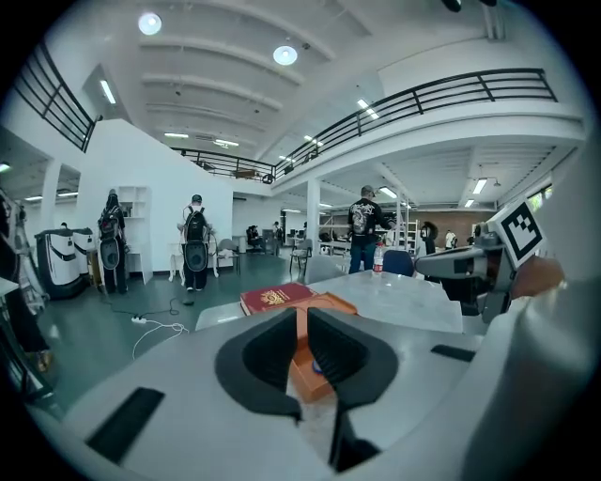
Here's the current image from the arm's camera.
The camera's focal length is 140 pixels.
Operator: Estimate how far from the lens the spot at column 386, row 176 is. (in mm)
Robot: 3081
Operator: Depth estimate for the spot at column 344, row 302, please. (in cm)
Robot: 41.5
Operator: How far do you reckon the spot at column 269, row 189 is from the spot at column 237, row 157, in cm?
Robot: 170.5
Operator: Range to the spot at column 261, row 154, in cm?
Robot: 634.2
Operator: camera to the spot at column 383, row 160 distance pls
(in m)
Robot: 2.172
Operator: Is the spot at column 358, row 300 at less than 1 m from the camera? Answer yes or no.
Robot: Yes.
